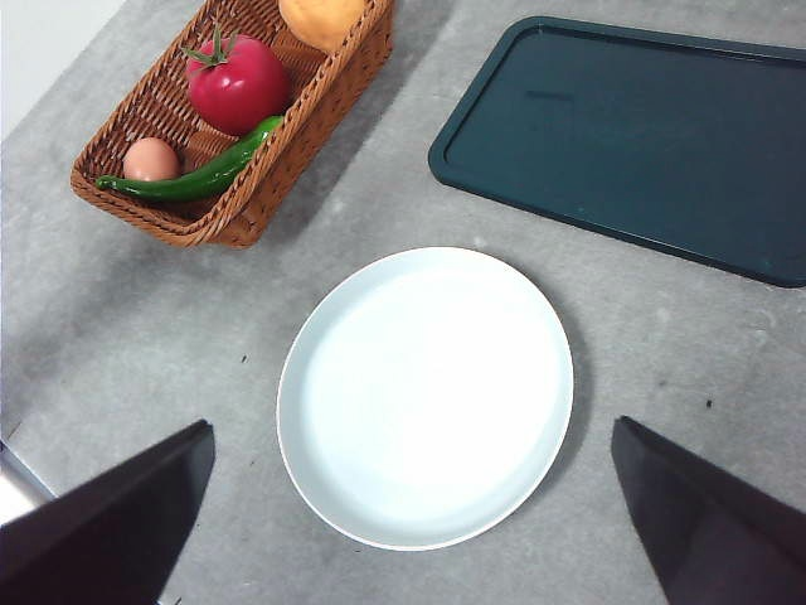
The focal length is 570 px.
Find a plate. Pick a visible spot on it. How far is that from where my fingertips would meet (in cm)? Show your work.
Where the fingertips would meet: at (417, 437), depth: about 12.3 cm
Plate: at (426, 392), depth: about 34.9 cm
Ahead = object depth - fingertip depth = 34.9 - 12.3 = 22.6 cm
Right of the fingertips: about 0.7 cm
Down from the fingertips: about 2.7 cm
Distance = sqrt(ahead^2 + right^2 + down^2) = sqrt(22.6^2 + 0.7^2 + 2.7^2) = 22.8 cm
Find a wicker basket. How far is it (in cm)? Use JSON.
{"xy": [321, 87], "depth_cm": 42.6}
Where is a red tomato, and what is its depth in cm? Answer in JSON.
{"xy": [237, 82], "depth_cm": 45.7}
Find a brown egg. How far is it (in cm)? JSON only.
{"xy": [150, 161], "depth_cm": 48.0}
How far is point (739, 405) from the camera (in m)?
0.294
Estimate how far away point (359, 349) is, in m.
0.377
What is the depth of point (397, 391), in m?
0.355
